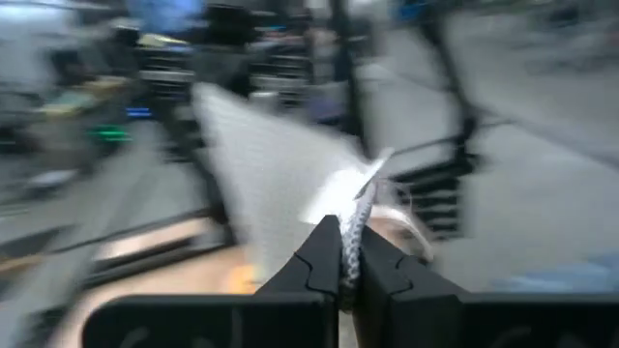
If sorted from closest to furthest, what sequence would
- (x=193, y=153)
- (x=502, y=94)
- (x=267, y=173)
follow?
1. (x=267, y=173)
2. (x=193, y=153)
3. (x=502, y=94)

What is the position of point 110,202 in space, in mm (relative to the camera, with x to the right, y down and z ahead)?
(-2078, 264, 3204)

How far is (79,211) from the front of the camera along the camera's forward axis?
10.493ft

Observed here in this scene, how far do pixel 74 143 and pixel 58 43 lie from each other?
113.8 centimetres

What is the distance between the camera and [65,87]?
11.861 feet

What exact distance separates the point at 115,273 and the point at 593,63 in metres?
4.270

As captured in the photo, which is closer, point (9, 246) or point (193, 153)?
point (193, 153)

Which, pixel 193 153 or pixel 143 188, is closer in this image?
pixel 193 153

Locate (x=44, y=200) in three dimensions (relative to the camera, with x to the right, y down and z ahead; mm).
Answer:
(-3159, 279, 3647)

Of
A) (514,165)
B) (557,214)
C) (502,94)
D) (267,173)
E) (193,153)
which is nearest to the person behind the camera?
(267,173)

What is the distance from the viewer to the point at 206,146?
68.0 cm

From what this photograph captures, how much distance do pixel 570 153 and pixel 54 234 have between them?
4.272 m

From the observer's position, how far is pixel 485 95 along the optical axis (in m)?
3.068

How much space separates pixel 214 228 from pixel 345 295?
809 millimetres

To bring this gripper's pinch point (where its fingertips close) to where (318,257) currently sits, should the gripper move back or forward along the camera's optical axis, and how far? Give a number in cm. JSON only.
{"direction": "back", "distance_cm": 3.6}

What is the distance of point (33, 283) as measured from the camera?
7.415 feet

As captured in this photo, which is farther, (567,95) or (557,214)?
(567,95)

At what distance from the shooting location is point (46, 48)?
11.492 ft

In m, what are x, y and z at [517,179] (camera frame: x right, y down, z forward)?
(1.322, 0.015, 1.992)

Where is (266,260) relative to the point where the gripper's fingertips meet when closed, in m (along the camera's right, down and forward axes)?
(-0.034, 0.025, 0.056)

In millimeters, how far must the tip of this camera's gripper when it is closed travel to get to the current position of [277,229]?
66

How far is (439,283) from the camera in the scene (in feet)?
0.202

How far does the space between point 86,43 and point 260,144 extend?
14.801 feet

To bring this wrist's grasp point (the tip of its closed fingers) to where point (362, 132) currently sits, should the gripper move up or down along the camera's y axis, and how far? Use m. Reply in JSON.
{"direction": "up", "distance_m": 0.112}

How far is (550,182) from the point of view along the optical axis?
1.898m

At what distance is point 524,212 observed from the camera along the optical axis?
1.739 meters

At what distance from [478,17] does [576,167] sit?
8.657ft
